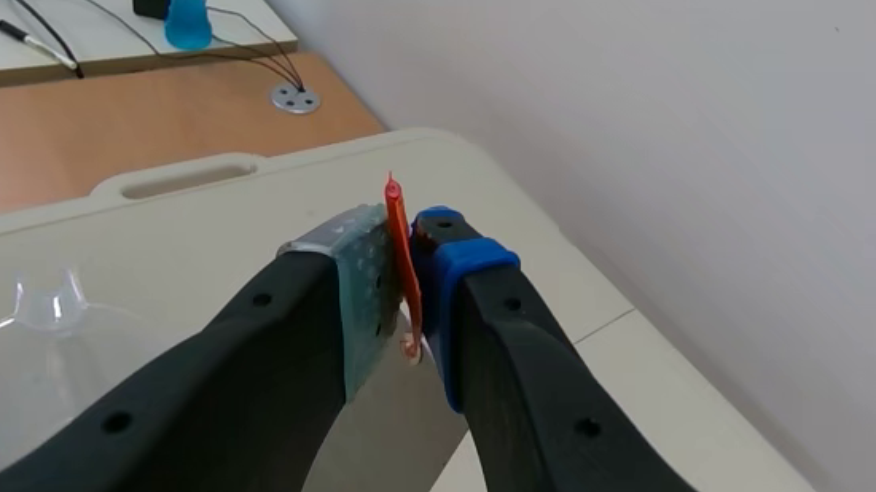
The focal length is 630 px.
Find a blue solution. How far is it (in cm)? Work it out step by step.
Location: (190, 29)
Edge pixels: (166, 19), (207, 19)
Size in pixels = 207 - 166 = 41 px
True size ≈ 6.1 cm
Distance = focal length × true size / size in pixels = 630 × 6.1 / 41 = 93.7 cm
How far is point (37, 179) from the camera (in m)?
0.719
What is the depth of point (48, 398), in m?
0.316
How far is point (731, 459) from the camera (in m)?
0.446
